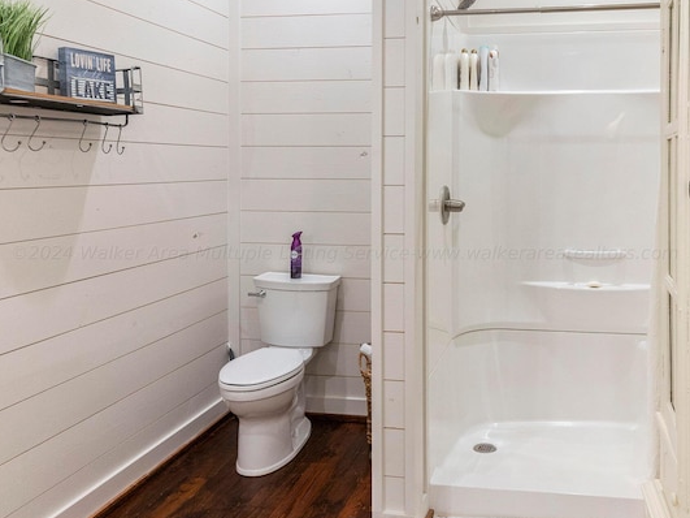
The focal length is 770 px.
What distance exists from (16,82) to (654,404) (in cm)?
202

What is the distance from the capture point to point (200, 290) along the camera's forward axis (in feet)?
11.3

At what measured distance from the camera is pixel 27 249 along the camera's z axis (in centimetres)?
232

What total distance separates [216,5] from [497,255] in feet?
5.61

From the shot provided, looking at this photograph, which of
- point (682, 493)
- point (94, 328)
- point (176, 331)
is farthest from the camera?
point (176, 331)

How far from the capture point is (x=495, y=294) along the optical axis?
3.38 meters

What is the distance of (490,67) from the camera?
3.28 m

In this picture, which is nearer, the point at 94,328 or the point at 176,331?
the point at 94,328

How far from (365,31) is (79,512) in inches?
92.0

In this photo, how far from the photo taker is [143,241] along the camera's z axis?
2.97 m

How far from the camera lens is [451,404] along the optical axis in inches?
120

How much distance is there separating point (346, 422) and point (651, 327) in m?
1.76

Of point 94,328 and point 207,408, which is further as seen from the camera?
point 207,408

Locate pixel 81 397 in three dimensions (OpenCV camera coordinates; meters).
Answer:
(-0.89, 0.47, 2.59)

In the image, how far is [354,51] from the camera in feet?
11.7

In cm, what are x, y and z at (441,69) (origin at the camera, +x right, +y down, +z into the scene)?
(35, -69, 283)

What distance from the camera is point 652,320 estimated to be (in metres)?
2.30

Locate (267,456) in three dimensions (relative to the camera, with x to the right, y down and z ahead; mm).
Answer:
(-311, 785, 3076)

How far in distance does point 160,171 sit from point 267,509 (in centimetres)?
136

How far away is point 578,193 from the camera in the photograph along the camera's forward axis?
3.34m

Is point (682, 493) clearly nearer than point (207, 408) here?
Yes

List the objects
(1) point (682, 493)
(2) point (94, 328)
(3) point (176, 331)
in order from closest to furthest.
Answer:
1. (1) point (682, 493)
2. (2) point (94, 328)
3. (3) point (176, 331)

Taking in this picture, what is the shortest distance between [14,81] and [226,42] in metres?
1.71
